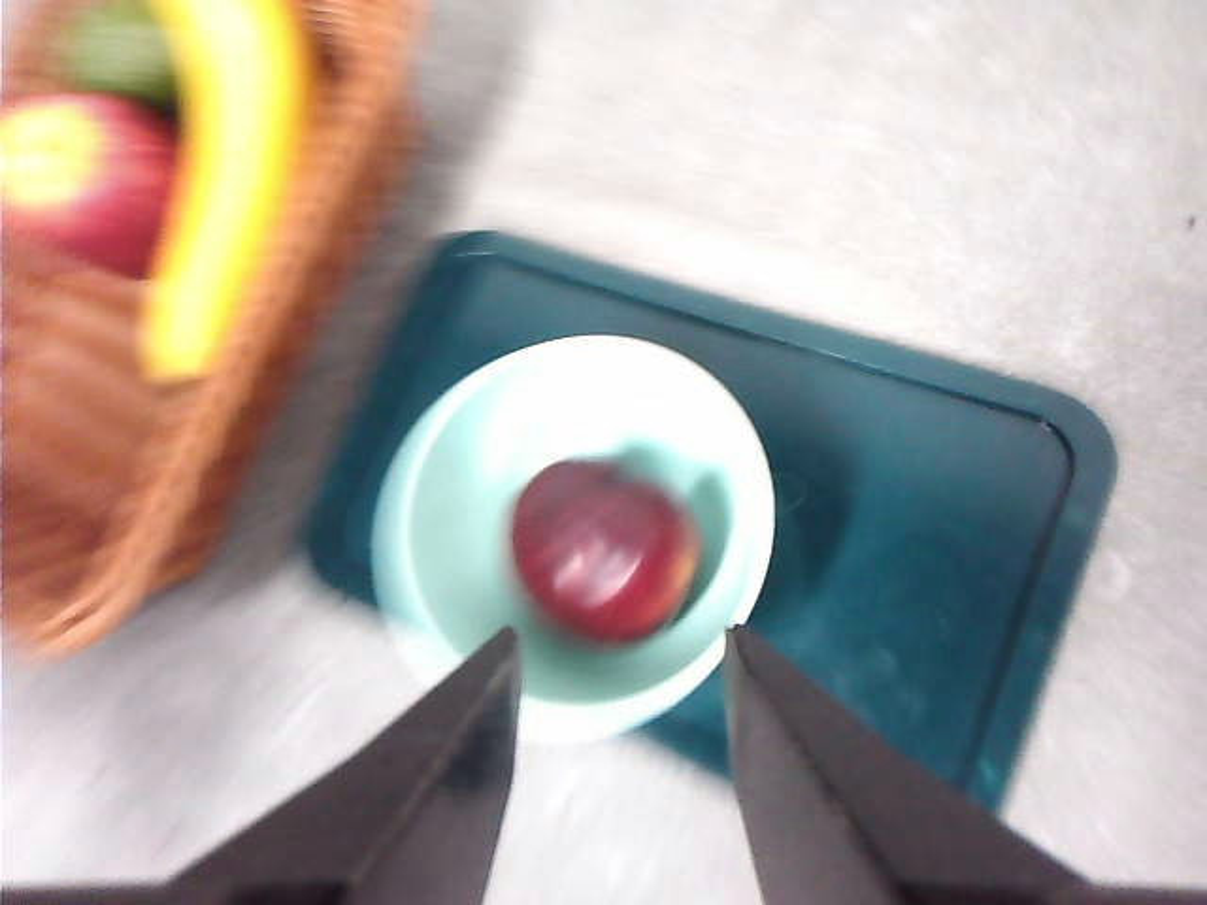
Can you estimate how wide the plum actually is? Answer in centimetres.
6.0 cm.

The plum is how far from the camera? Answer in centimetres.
25.1 cm.

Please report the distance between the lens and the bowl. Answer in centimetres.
28.3 cm.

